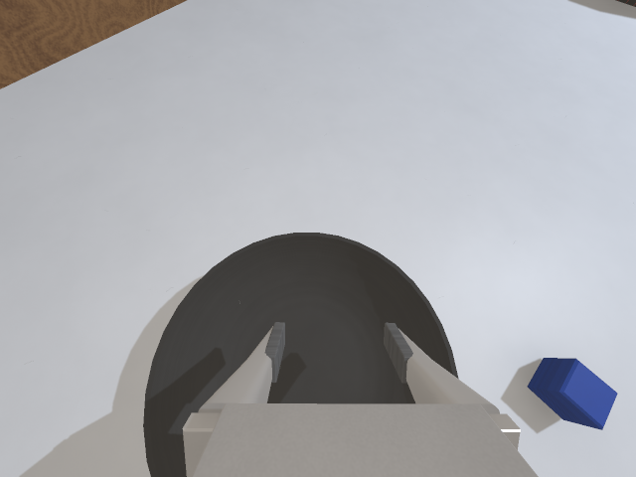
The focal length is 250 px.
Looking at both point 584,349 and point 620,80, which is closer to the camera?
point 584,349

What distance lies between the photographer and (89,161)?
24.5 cm

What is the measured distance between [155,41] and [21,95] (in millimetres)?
164

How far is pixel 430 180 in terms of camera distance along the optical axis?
258 millimetres

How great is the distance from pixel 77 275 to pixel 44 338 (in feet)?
0.154

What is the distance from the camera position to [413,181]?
0.842 feet

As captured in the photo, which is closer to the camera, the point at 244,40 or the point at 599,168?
the point at 599,168

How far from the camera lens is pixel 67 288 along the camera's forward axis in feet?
0.637

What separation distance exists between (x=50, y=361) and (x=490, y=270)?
348mm

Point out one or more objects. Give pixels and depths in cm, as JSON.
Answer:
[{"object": "block", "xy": [572, 392], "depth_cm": 15.8}, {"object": "bowl", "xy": [322, 333], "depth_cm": 18.7}]

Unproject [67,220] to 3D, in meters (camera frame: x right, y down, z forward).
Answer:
(-0.221, -0.016, 0.218)

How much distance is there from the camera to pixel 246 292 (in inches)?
7.27

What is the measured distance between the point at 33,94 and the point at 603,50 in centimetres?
77.9

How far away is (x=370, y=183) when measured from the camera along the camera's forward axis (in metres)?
0.253

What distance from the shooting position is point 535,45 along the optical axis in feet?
1.241

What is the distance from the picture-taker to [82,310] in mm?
188

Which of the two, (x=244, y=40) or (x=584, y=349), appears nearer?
(x=584, y=349)

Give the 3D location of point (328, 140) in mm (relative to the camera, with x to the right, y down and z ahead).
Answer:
(12, -108, 274)
